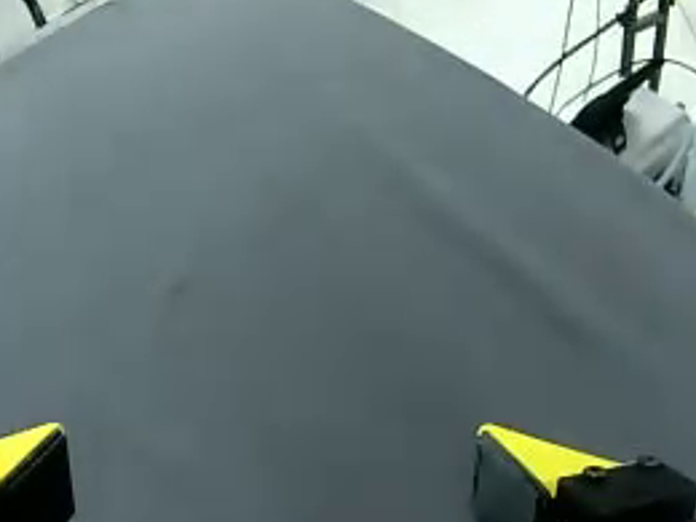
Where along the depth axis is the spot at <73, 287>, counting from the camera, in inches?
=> Roughly 17.8 in
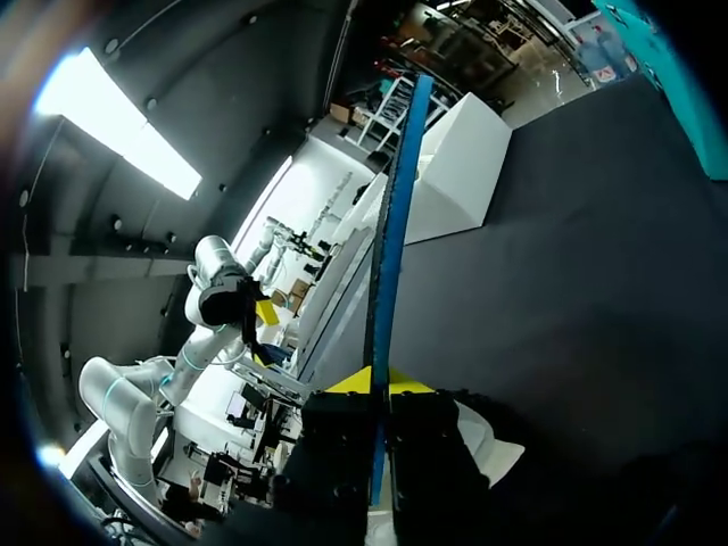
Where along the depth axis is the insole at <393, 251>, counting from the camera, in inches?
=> Roughly 3.3 in
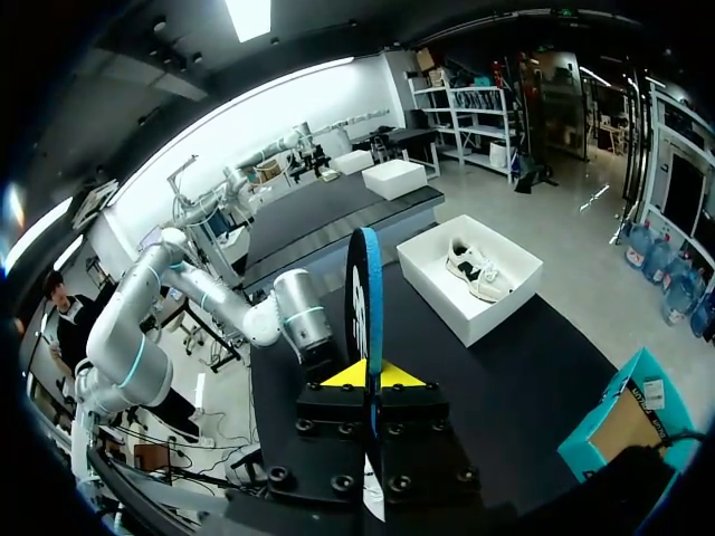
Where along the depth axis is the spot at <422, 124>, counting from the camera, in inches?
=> Roughly 142.5 in
